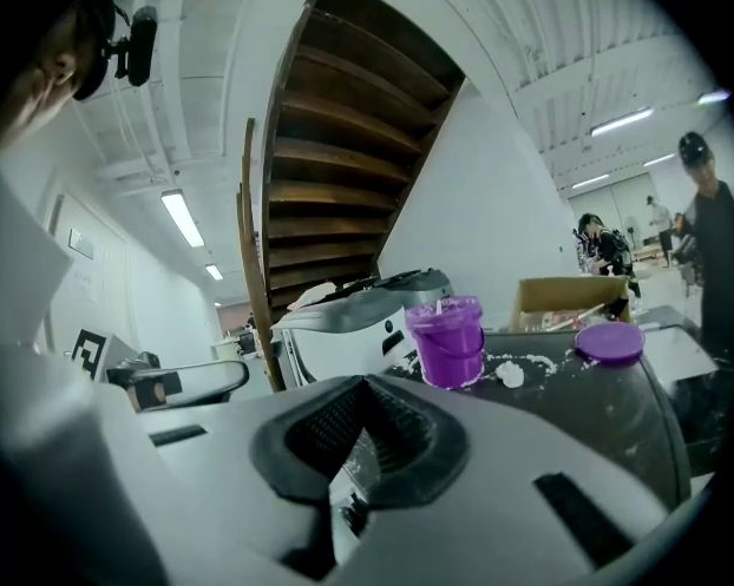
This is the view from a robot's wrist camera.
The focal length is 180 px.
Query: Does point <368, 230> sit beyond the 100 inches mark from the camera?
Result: no
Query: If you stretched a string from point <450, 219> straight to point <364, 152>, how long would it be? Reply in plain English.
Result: Just about 33.9 inches.
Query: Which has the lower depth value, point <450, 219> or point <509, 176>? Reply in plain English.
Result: Point <509, 176> is closer.
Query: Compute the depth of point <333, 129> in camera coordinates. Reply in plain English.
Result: Around 33.2 inches.
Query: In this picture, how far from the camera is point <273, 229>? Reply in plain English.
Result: The depth is 44.6 inches.
